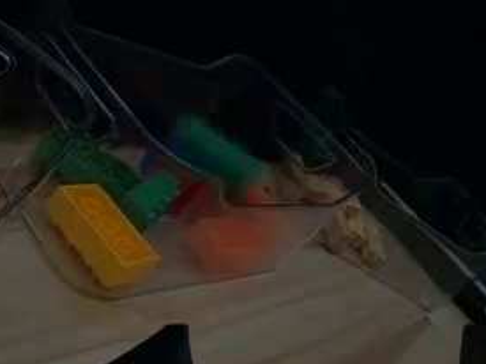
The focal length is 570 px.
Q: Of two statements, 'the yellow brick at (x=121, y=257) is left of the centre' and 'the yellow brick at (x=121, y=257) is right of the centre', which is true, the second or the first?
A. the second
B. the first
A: B
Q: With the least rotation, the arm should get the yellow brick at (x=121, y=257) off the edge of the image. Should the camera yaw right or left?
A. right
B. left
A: A
